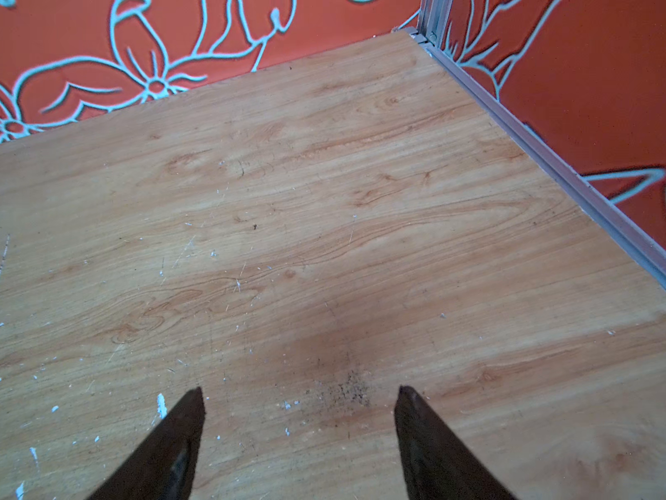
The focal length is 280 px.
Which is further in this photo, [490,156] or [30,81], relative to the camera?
[30,81]

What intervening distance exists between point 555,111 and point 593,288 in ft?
0.739

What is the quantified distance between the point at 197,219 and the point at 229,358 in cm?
14.2

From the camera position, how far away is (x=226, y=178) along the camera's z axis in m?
0.306

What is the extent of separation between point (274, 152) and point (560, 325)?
29.8cm

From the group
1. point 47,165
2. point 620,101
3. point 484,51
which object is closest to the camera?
point 620,101

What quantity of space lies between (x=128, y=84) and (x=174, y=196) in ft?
0.834

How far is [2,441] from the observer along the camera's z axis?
18.3 cm

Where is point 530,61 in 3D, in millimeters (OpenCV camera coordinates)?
(236, -215, 364)

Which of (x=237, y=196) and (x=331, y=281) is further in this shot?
(x=237, y=196)

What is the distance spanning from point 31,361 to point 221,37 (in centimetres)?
44.1

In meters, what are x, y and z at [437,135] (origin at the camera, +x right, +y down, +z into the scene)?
(0.114, -0.120, 0.325)

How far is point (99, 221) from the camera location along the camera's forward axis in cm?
28.2

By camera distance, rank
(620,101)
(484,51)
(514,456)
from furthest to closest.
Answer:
(484,51) > (620,101) > (514,456)

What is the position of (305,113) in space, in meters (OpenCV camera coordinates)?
(-0.038, -0.167, 0.357)

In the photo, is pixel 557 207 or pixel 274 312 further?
pixel 557 207

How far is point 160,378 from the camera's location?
205mm

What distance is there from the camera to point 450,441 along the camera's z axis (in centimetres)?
7.4

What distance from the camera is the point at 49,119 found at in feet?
1.279

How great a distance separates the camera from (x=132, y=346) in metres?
0.216

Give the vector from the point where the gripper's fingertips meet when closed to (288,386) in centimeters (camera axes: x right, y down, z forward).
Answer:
(-2.1, 4.4, 10.7)

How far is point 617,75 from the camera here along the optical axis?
294 mm

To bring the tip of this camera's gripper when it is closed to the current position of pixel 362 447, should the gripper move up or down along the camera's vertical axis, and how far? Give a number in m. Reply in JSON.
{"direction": "down", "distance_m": 0.070}

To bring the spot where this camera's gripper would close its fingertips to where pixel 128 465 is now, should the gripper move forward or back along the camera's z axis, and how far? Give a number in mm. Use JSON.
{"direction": "back", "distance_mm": 35}

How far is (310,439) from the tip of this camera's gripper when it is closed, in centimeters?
11.4

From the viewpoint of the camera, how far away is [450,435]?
7.6 centimetres

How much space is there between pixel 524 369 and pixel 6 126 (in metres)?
0.711
